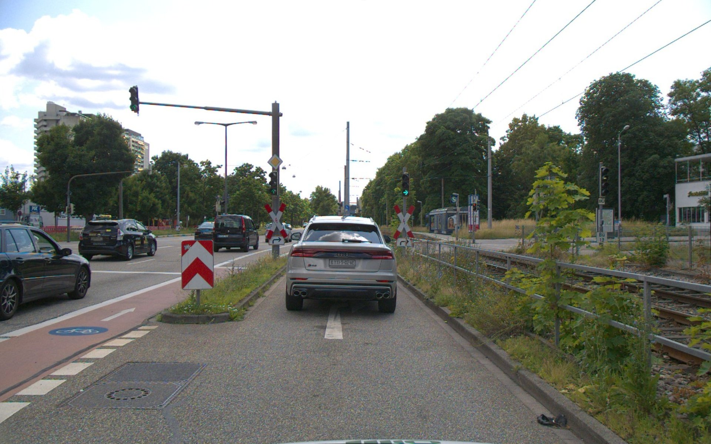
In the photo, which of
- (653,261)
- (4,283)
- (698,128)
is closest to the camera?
(4,283)

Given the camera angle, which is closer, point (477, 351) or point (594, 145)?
point (477, 351)

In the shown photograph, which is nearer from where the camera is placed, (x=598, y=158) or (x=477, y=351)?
(x=477, y=351)

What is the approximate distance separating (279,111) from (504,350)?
1668cm

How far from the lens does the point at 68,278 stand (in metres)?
11.1

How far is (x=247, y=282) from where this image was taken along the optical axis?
12.6 m

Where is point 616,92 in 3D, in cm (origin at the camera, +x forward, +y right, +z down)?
(7010, 2996, -1408)

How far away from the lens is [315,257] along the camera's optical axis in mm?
9891

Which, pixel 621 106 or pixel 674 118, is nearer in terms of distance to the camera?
pixel 621 106

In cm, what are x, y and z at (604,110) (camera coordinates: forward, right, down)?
(6930, 2813, -1197)

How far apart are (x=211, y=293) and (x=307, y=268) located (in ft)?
7.80

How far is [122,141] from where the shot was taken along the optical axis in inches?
2351

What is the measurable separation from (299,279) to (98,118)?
184 ft

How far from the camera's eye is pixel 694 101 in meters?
69.1

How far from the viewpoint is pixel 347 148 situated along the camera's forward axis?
57417mm

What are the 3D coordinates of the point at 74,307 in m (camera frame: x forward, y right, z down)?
(10.60, -5.08, 1.51)

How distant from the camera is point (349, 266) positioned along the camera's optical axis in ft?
32.2

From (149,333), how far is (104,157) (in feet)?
186

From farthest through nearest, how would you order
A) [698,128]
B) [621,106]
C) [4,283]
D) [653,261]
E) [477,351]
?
[698,128], [621,106], [653,261], [4,283], [477,351]

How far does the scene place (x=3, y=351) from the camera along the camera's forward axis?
22.2ft

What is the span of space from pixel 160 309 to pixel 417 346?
4.49 metres

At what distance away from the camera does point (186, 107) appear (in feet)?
72.1

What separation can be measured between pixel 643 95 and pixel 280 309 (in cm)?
7278
